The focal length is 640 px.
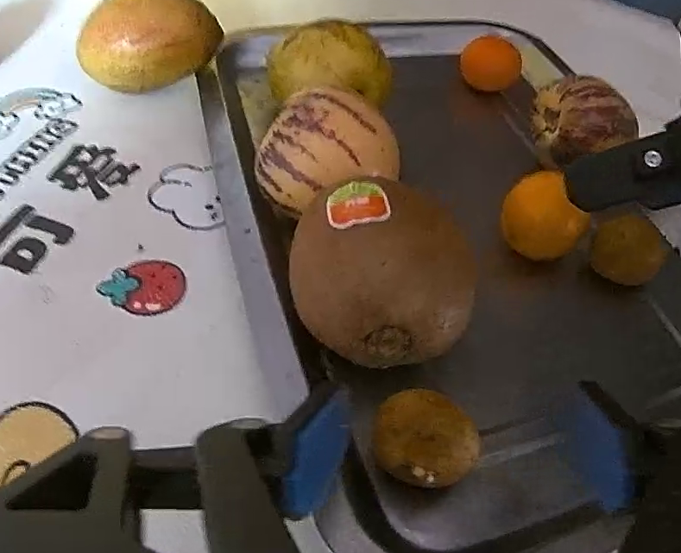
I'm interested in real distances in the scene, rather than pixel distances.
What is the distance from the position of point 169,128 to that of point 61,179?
2.28 inches

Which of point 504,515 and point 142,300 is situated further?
point 142,300

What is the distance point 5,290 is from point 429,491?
15.8 cm

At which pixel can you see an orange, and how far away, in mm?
(544, 216), 230 mm

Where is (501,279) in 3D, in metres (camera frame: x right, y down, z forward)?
(0.060, 0.001, 0.236)

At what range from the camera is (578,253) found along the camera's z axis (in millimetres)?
250

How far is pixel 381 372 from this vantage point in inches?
7.96

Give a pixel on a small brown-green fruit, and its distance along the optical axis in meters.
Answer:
(425,436), 0.165 meters

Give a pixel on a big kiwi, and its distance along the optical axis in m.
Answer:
(381, 281), 0.174 m

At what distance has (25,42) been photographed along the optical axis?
32.8cm

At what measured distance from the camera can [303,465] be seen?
10.7 cm

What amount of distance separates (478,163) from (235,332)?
0.471 feet

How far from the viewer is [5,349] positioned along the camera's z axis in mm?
191

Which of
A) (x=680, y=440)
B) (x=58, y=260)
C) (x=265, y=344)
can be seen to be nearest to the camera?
(x=680, y=440)

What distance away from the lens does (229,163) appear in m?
0.253

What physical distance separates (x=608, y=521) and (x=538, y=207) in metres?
0.121

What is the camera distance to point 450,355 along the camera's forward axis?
210 millimetres

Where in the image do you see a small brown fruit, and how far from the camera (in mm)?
[627, 249], 228 mm

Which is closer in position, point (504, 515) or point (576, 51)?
point (504, 515)

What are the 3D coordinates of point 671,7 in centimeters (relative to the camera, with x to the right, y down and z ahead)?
(101.4, -85.2, 168.5)

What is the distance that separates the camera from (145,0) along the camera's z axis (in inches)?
10.52
